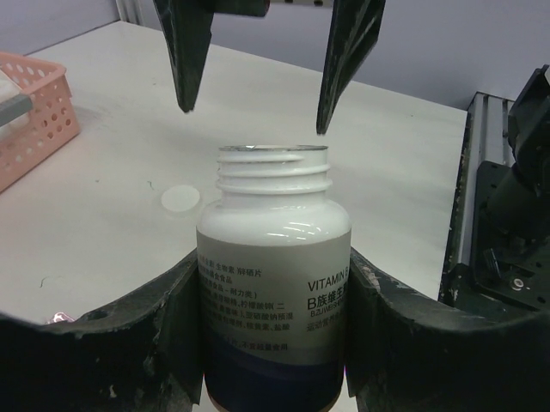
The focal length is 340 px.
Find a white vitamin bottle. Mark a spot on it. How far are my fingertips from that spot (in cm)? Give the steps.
Where the fingertips would meet: at (274, 248), depth ≈ 14.9 cm
White vitamin bottle: at (273, 232), depth ≈ 8.6 cm
Forward = object depth − fingertip depth = 8.6 − 14.9 = -6.3 cm
Right of the fingertips ≈ 0.1 cm
Down from the fingertips ≈ -1.2 cm
Total distance = √(forward² + right² + down²) = √((-6.3)² + 0.1² + (-1.2)²) = 6.4 cm
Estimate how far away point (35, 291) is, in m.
0.270
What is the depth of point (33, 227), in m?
0.315
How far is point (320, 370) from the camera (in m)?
0.098
